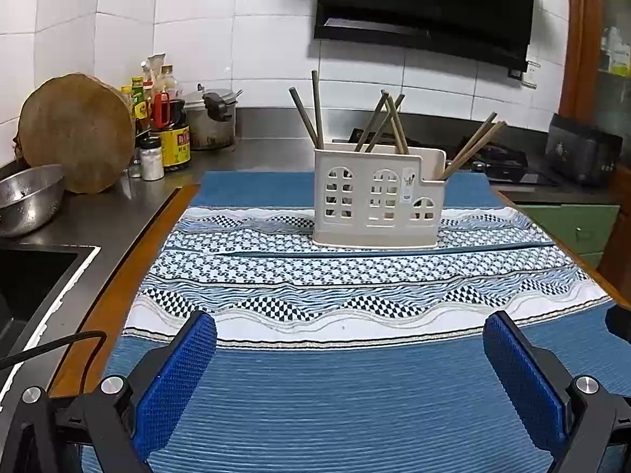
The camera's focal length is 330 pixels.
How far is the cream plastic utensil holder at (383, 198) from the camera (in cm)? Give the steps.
Actual span ≈ 18.8 cm
Edges: (314, 193), (443, 200)
Span in pixels = sqrt((443 - 314)^2 + (200 - 193)^2) = 129 px
Depth = focal length * actual span / span in pixels = 330 * 18.8 / 129 = 48.1 cm
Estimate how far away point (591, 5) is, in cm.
102.1
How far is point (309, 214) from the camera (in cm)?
60.1
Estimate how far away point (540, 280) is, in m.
0.446
